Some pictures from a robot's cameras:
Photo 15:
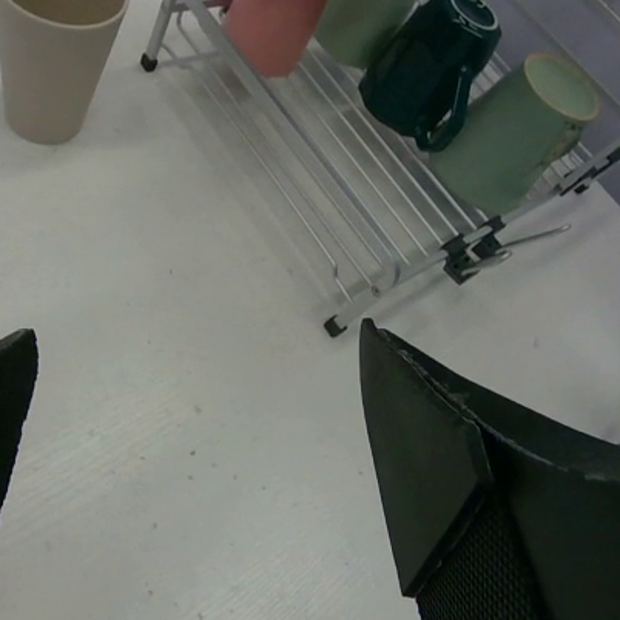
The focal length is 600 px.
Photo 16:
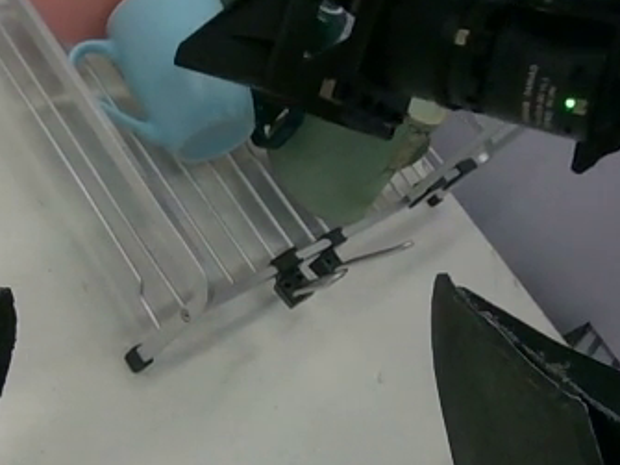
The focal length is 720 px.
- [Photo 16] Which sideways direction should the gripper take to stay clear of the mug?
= right
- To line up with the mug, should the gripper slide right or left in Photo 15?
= right
